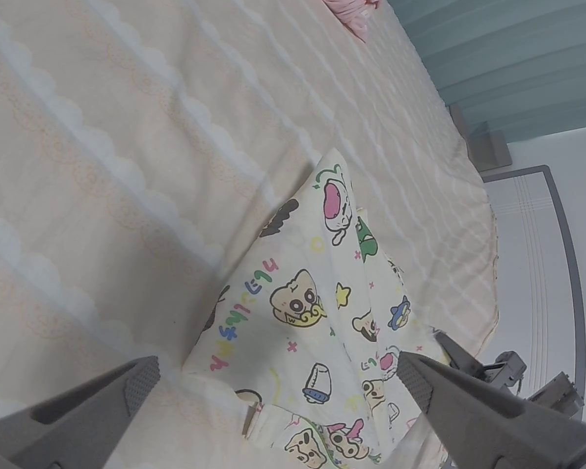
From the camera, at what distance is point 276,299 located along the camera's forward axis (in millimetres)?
166

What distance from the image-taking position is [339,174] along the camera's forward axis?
0.698 feet

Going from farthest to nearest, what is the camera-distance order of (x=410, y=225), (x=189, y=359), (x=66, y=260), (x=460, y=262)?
1. (x=460, y=262)
2. (x=410, y=225)
3. (x=189, y=359)
4. (x=66, y=260)

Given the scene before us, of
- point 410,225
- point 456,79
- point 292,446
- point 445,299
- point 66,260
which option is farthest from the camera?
point 456,79

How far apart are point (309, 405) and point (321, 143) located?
0.839ft

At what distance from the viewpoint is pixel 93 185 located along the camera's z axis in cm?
12.2

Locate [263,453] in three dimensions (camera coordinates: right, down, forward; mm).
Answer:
(-23, 192, 179)

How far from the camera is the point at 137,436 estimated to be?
0.12m

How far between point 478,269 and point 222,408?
76.0cm

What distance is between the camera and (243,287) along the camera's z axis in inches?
6.42

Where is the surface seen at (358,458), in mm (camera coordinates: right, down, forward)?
(62, 202, 181)

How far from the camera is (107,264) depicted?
0.12 metres

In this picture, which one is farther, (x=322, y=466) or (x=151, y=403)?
(x=322, y=466)

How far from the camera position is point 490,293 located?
0.65 metres

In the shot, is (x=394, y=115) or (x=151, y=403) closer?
(x=151, y=403)

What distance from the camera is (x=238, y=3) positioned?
21.9 centimetres

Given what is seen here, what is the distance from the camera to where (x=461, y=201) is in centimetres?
72.6

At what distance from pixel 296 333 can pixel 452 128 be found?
1228 millimetres

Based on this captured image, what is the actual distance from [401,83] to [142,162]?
676 millimetres

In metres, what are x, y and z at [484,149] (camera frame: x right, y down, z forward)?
(1.141, -0.496, 1.265)

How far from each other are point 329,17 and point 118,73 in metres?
0.40

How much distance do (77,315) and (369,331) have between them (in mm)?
242
